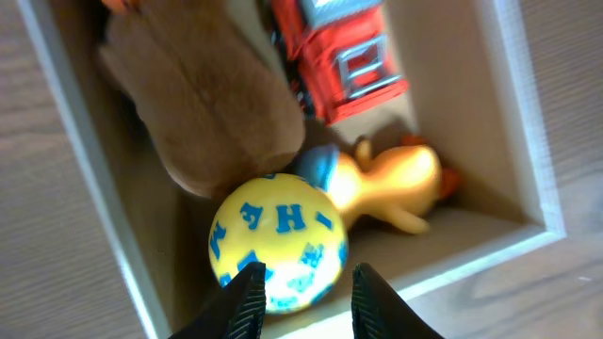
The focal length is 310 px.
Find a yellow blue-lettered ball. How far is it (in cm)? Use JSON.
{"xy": [277, 227], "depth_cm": 13.0}
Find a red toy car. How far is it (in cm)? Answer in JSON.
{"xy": [330, 39], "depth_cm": 16.2}
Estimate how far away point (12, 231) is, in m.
0.204
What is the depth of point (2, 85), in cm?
19.8
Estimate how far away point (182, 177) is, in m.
0.149
